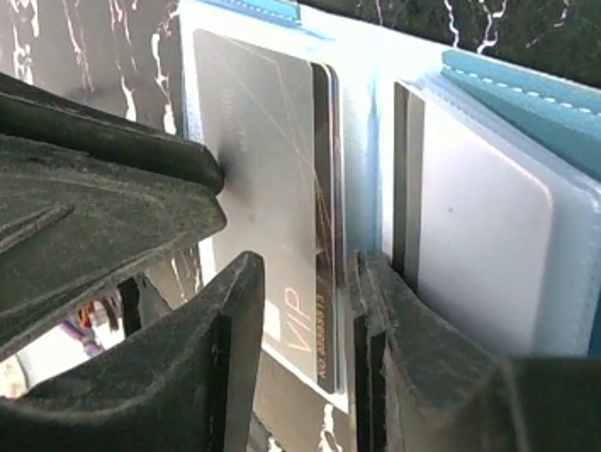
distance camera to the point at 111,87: 10.3 inches.
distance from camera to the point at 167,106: 8.8 inches.
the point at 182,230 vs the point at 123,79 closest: The point at 182,230.
